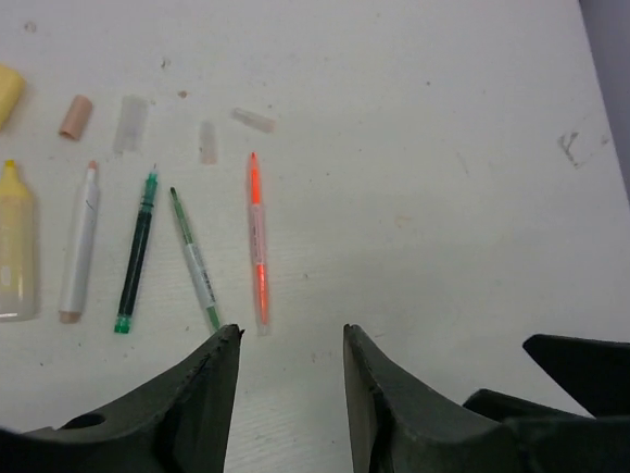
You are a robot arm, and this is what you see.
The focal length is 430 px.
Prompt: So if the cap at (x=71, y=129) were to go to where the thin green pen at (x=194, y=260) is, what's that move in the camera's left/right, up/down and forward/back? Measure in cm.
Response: 7.8 centimetres to the right; 8.9 centimetres down; 2.4 centimetres forward

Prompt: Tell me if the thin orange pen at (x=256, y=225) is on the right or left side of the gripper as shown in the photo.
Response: left

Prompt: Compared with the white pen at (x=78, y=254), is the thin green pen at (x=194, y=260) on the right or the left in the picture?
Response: right

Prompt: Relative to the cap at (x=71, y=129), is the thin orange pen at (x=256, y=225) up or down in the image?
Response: down

